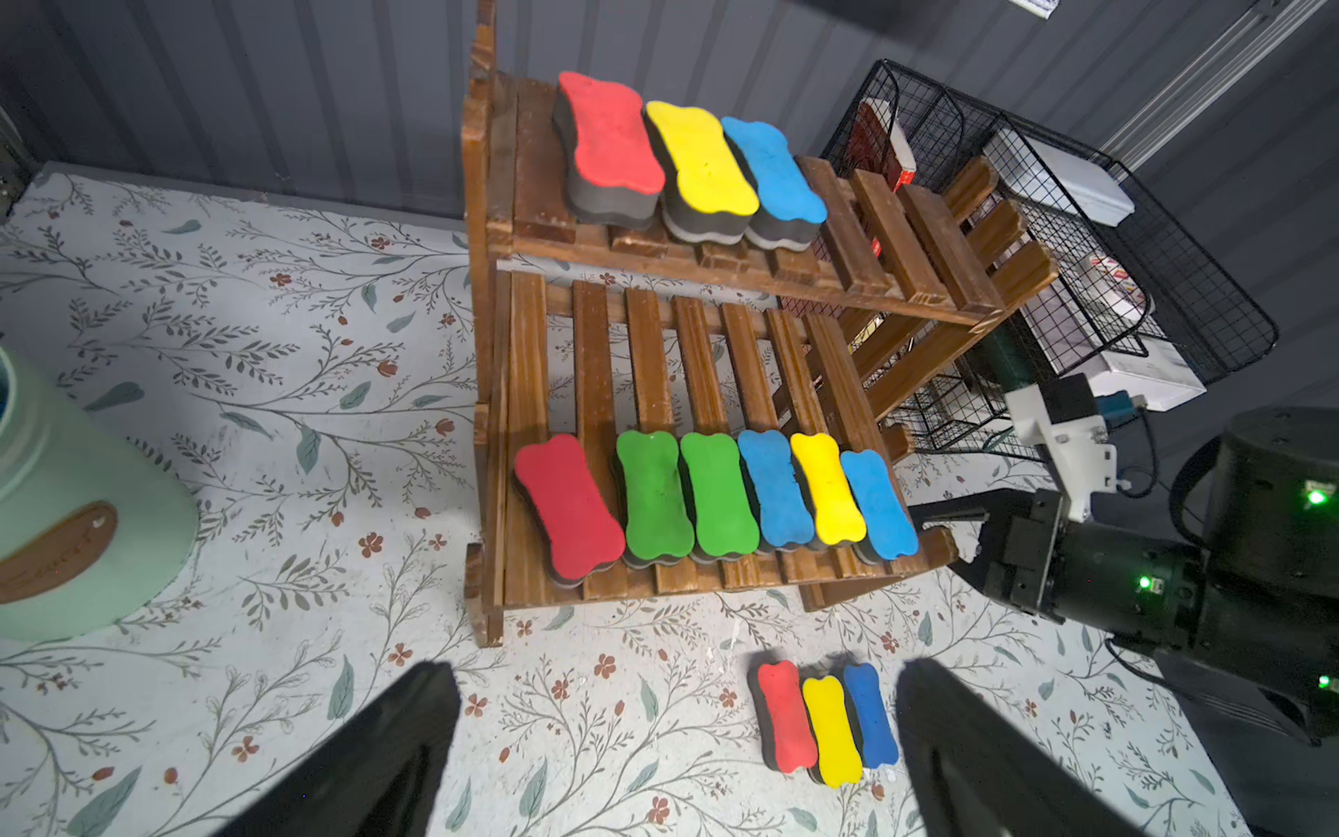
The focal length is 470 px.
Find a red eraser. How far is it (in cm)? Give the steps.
Position in the image: (568, 507)
Endpoints: (546, 443), (594, 569)
Size in the image = √((594 − 546)² + (569 − 443)²) = 135 px
True size ≈ 6.7 cm
Depth = focal length × true size ÷ size in the image = 470 × 6.7 ÷ 135 = 23.3 cm
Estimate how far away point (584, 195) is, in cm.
18.4
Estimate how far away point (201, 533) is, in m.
0.322
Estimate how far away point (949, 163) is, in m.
0.608
